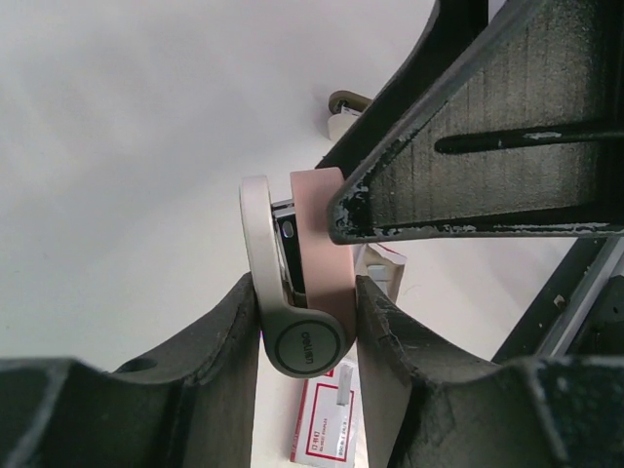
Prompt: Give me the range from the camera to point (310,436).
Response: 25.6 centimetres.

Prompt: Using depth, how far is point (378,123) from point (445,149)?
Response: Straight line: 7.2 centimetres.

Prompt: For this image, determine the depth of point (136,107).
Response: Approximately 32.2 centimetres.

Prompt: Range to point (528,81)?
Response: Roughly 10.1 centimetres.

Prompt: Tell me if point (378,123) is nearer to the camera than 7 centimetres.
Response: No

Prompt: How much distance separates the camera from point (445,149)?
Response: Point (445,149) sits about 10.6 centimetres away.

